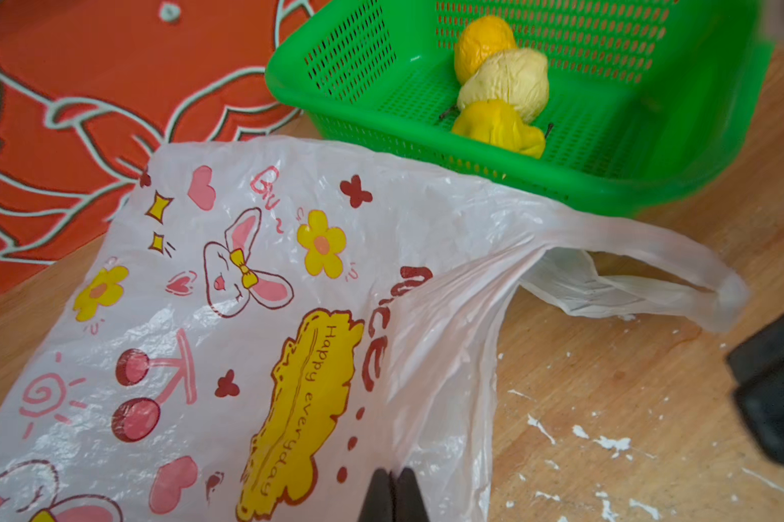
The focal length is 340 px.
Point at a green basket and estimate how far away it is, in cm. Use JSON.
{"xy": [657, 68], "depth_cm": 32.5}
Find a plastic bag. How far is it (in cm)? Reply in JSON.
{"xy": [266, 352], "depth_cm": 24.1}
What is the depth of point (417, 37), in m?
0.432
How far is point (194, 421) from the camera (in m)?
0.232
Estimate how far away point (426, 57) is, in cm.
44.4
